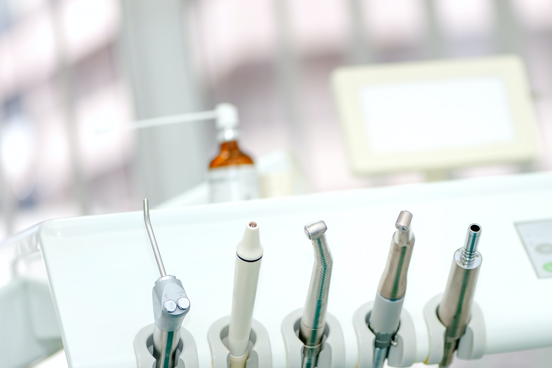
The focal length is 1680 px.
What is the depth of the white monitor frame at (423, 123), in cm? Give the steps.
Endpoints: (341, 125), (533, 110)
Actual size ≈ 19.8 cm
Size in the image = √((533 - 341)² + (125 - 110)²) = 193 px
Depth = focal length · actual size / size in the image = 1680 · 19.8 / 193 = 172.4 cm
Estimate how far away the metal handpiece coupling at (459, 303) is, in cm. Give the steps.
Endpoints: (480, 231), (440, 364)
Actual size ≈ 11.5 cm
Size in the image = √((480 - 440)² + (364 - 231)²) = 139 px
Depth = focal length · actual size / size in the image = 1680 · 11.5 / 139 = 139.0 cm
